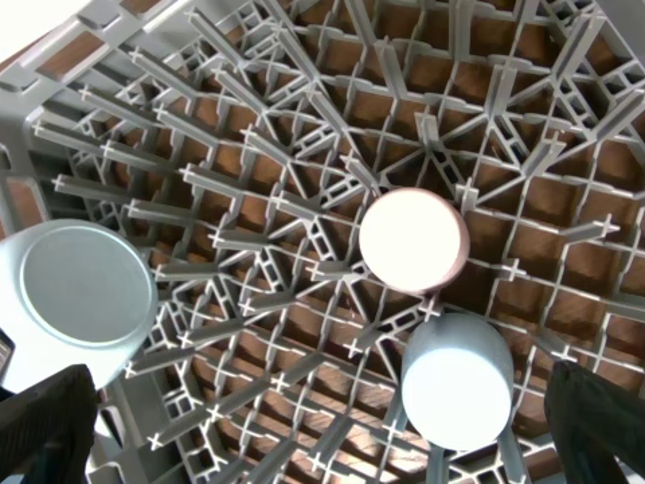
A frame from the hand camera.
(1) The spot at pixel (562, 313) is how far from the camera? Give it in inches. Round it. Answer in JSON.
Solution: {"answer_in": 12}
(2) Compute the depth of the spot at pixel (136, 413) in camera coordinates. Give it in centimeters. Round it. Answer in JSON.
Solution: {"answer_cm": 36}
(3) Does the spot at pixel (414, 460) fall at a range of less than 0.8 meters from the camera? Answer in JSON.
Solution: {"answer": true}
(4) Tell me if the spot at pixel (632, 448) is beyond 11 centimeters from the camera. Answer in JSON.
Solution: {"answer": false}
